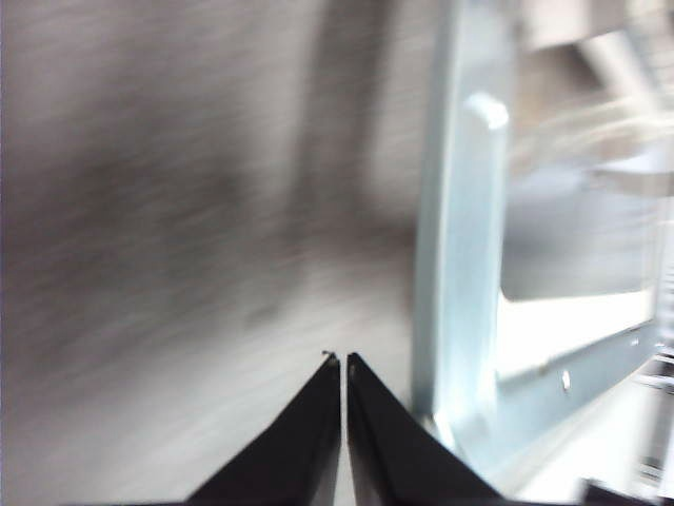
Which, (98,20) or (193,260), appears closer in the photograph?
(98,20)

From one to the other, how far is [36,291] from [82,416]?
31mm

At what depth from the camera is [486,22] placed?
199mm

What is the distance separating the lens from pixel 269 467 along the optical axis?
0.07 metres

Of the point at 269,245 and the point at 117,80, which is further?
the point at 269,245

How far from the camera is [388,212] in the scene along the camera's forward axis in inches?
7.12

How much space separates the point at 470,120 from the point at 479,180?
25 mm

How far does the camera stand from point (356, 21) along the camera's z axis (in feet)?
0.49

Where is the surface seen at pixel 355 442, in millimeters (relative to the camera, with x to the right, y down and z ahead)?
(2, 38, 96)

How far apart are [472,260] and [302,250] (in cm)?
7.9

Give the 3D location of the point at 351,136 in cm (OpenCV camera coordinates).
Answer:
(0.2, -3.8, 15.6)

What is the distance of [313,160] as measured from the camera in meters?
0.14

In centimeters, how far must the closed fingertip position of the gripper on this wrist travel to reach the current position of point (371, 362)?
6.6

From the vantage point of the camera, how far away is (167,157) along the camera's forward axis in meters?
0.11

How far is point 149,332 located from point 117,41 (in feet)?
0.21

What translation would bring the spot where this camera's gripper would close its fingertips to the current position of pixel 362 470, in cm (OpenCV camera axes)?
(0.2, 1.0, -3.5)

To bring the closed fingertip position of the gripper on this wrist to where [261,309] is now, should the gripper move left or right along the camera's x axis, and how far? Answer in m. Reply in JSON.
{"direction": "left", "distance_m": 0.025}

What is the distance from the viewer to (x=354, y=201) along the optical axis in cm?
16.2

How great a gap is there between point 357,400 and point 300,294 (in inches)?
2.33

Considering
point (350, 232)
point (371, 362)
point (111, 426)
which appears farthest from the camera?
point (371, 362)

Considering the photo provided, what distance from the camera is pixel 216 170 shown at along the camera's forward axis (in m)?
0.12

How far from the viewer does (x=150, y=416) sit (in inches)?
4.72

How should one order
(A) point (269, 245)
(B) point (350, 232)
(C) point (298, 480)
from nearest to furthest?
(C) point (298, 480)
(A) point (269, 245)
(B) point (350, 232)

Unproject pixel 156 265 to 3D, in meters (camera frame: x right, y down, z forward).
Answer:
(-0.045, 0.003, 0.114)

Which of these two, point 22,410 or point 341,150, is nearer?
point 22,410

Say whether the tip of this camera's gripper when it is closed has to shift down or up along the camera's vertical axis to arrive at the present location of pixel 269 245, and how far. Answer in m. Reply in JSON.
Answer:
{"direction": "up", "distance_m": 0.032}

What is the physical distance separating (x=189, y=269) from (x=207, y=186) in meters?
0.02
